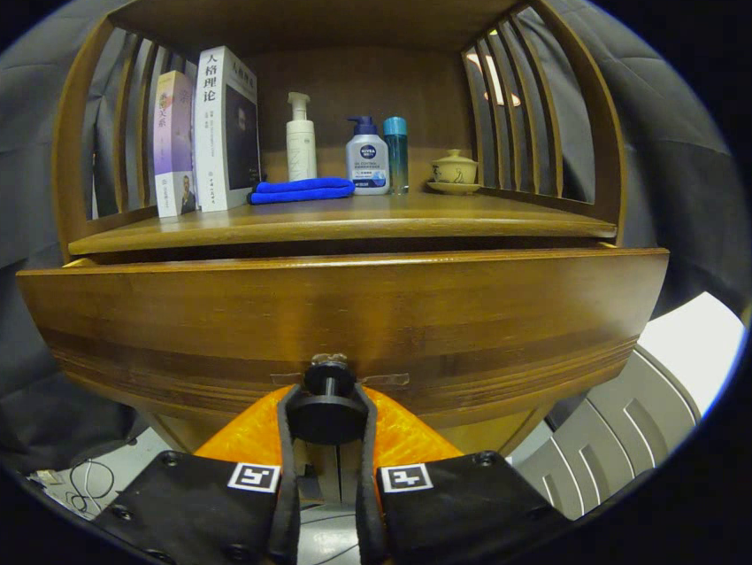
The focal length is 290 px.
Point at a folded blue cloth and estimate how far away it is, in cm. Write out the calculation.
Position in the image: (302, 189)
Endpoints: (250, 194), (355, 186)
Span in the image = sqrt((355 - 250)**2 + (194 - 186)**2) = 105 px
Physical span ~ 13.6 cm
Depth = focal length * physical span / span in the image = 290 * 13.6 / 105 = 37.6 cm
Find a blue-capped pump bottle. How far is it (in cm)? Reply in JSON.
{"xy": [367, 157], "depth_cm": 37.8}
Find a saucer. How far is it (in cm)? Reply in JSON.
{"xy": [454, 189], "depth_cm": 39.2}
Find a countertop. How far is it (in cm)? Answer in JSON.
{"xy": [335, 223], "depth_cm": 18.0}
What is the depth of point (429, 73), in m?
0.41
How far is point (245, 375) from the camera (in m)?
0.15
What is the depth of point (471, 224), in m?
0.17
